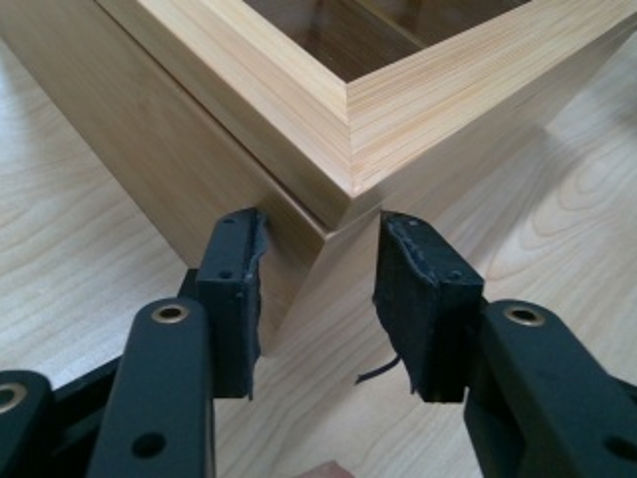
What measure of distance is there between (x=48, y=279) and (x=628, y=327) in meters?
0.242

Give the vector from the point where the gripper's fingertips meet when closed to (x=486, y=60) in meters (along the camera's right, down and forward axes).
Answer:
(0.045, -0.054, 0.003)

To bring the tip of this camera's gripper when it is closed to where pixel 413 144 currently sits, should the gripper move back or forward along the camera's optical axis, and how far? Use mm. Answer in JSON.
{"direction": "back", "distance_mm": 25}

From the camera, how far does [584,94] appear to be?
0.323m

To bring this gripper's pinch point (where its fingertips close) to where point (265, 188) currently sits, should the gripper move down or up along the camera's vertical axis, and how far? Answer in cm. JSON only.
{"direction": "up", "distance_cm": 1.8}

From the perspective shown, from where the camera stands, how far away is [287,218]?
0.299 ft

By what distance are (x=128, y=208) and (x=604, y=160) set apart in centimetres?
27.6

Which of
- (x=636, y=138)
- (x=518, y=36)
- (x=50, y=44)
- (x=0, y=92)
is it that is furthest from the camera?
(x=636, y=138)

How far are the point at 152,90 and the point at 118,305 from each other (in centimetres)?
7.7

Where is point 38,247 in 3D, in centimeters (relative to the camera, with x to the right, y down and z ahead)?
(-10.1, 0.3, 14.7)

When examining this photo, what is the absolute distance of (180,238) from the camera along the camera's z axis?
0.152 meters

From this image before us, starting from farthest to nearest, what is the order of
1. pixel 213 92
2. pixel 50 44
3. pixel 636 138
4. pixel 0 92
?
pixel 636 138
pixel 0 92
pixel 50 44
pixel 213 92

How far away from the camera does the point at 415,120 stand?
3.68 inches

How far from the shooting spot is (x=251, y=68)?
0.088 meters

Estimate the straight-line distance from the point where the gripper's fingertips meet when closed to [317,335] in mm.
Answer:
53

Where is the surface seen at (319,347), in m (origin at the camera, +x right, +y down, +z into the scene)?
(0.000, 0.039, 0.157)

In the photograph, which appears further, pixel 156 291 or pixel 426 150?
pixel 156 291

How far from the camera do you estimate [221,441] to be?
13.1 cm

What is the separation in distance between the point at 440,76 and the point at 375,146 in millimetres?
34

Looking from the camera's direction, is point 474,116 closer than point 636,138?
Yes

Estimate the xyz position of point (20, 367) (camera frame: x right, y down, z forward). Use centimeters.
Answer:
(-9.2, 4.0, 12.5)

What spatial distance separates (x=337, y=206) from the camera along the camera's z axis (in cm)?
8.0

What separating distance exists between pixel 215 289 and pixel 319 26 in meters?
0.230

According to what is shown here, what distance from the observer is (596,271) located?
0.221 metres

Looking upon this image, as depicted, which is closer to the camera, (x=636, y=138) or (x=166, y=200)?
(x=166, y=200)

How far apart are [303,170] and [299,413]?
9.4 centimetres

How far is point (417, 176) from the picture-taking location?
0.329ft
